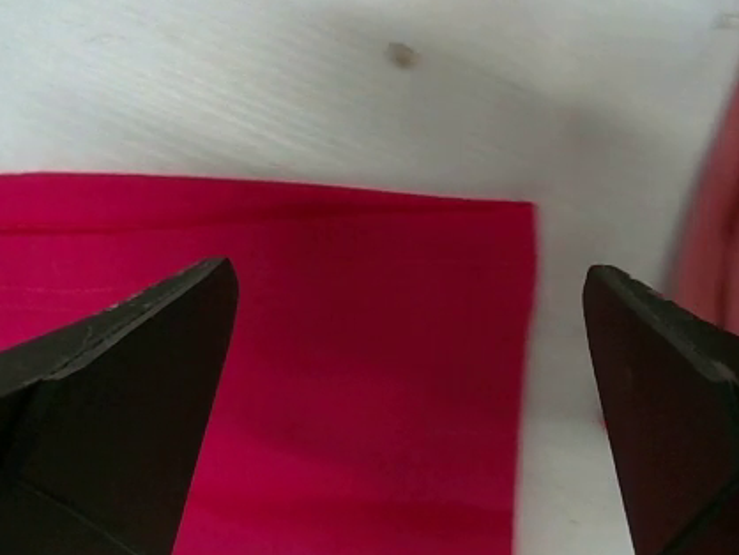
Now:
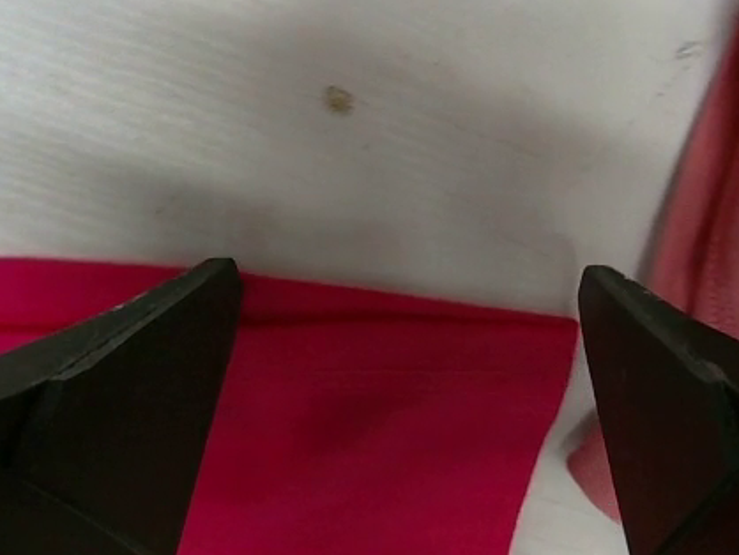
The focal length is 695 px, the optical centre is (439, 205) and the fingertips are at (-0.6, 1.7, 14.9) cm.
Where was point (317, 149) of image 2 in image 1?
[382, 98]
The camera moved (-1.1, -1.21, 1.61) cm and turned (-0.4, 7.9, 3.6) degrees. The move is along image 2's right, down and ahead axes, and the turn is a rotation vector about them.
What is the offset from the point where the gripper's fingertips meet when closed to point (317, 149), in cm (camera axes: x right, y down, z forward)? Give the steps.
Same point in image 1: (382, 98)
Lens distortion: small
With the camera's turn undone = (382, 98) rotated by (0.4, -7.9, -3.6) degrees = (277, 98)
Shift in y = 98 - 149 = -51 px
Pixels from centre = 98 - 205 = -107 px
Depth = (focal length * move down - pixels from centre * move ahead) / shift = (695 * (-1.21) - (-107) * 1.61) / (-51) = (-840.95 - (-172.27)) / (-51) = -668.68 / (-51) = 13.1 cm
Right of the camera = (x - centre x) * depth / focal length = (317 - 439) * 13.1 / 695 = -2.3 cm
Down from the camera = (y - centre y) * depth / focal length = (149 - 205) * 13.1 / 695 = -1.1 cm
From the fingertips = (right, down, depth) - fingertips = (-2.3, -1.1, 13.1) - (-0.6, 1.7, 14.9) = (-1.7, -2.8, -1.8) cm
Would the fingertips close on that exact spot? no
